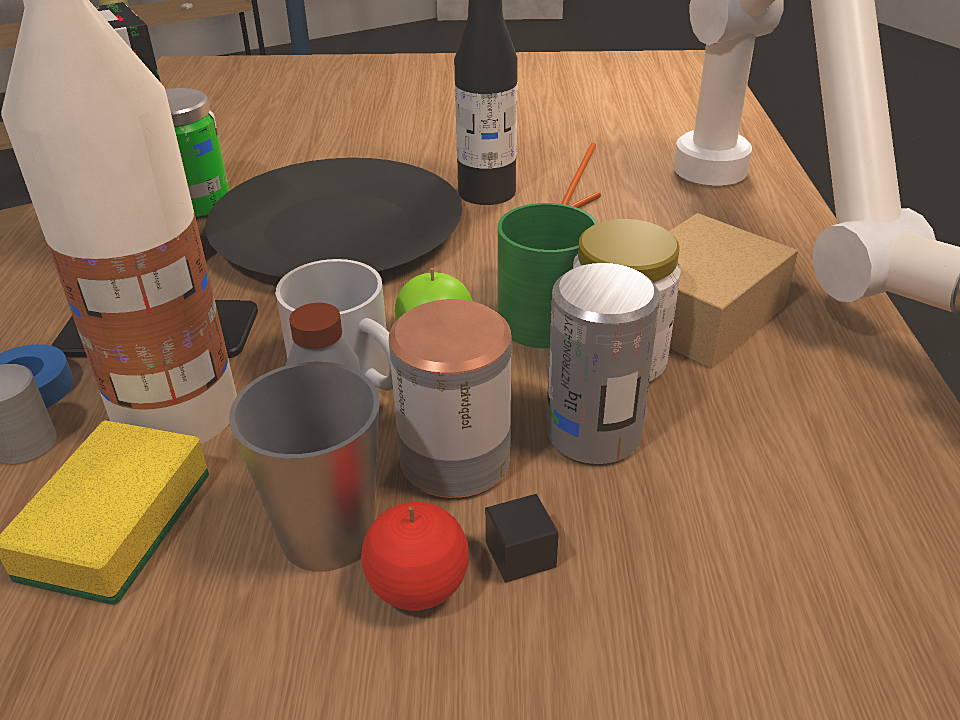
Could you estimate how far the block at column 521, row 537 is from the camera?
49.8 cm
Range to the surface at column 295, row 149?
100.5 cm
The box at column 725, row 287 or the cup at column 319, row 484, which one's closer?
the cup
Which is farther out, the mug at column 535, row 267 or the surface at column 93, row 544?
the mug at column 535, row 267
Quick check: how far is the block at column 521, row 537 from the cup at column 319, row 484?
11.8 cm
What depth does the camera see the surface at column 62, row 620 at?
49.7 cm
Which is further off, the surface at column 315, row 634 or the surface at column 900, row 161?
the surface at column 900, row 161
